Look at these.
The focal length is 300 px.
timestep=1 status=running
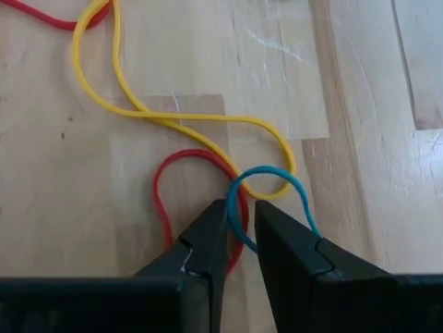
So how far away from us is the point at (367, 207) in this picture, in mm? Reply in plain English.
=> I'd estimate 124 millimeters.
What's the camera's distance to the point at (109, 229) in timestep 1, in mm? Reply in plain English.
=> The depth is 102 millimeters.
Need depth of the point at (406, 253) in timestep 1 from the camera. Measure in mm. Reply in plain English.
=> Estimated at 126 millimeters.
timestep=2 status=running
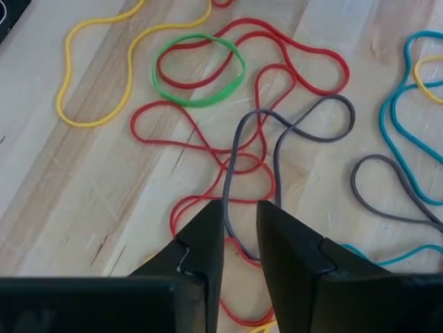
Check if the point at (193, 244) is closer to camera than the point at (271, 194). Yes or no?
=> Yes
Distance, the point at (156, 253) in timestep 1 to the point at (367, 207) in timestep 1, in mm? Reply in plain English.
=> The distance is about 87 millimeters.
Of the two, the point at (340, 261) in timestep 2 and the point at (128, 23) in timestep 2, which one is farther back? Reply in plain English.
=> The point at (128, 23) in timestep 2 is more distant.
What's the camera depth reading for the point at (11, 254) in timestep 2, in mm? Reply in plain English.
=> It's about 172 millimeters away.
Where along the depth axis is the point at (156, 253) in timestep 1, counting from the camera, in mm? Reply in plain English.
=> 105 millimeters or so.
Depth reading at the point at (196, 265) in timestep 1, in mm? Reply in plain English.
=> 62 millimeters.
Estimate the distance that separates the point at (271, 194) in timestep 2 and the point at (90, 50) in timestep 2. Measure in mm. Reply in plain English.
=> I get 157 millimeters.
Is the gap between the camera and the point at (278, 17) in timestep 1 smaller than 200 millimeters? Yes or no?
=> Yes
